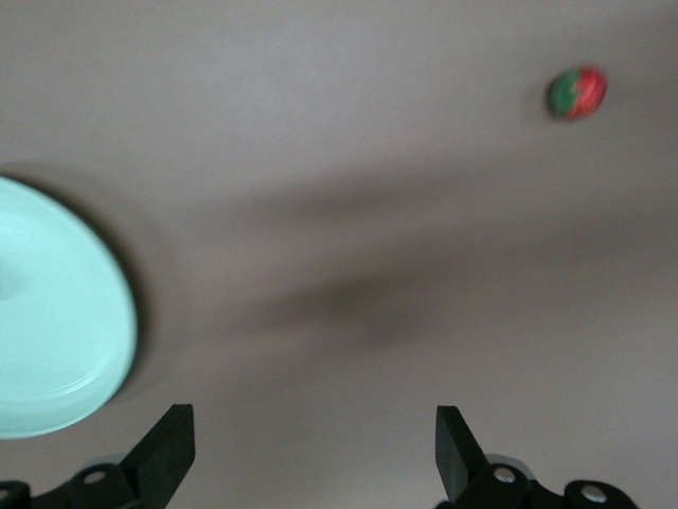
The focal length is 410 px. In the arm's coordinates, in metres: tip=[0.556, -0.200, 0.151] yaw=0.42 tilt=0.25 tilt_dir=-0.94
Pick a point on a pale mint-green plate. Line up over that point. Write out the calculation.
Pale mint-green plate: pixel (67, 302)
Spot straight below the gripper: (317, 275)
Offset right in the picture ≈ -0.185 m
Offset up in the picture ≈ -0.012 m
Picture right, in the arm's axes = (cos(yaw), sin(yaw)) = (cos(0.42), sin(0.42)) = (0.913, 0.408)
Picture up, in the arm's axes = (-sin(yaw), cos(yaw)) = (-0.408, 0.913)
Move = offset right × picture right + offset up × picture up = -0.185 × (0.913, 0.408) + (-0.012) × (-0.408, 0.913) = (-0.164, -0.086) m
Goal = tip + move = (0.556, -0.200) + (-0.164, -0.086) = (0.392, -0.286) m
Distance to move = √((-0.164)² + (-0.086)²) = 0.185 m
Already lined up (within 0.02 m)? 0.185 ≥ 0.02, so no
